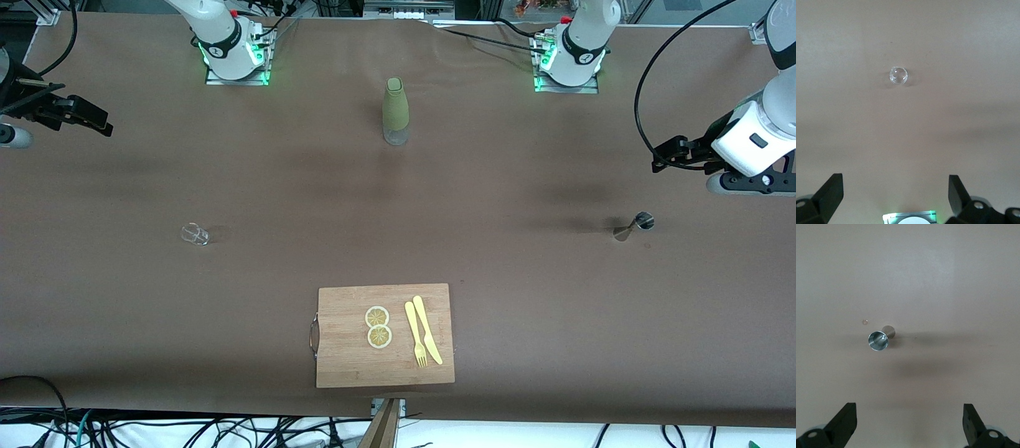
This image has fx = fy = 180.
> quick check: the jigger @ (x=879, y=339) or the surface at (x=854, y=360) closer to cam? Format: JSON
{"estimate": "jigger @ (x=879, y=339)"}
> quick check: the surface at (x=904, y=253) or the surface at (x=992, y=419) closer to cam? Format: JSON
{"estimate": "surface at (x=904, y=253)"}
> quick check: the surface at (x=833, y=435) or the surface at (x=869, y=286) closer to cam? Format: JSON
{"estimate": "surface at (x=833, y=435)"}
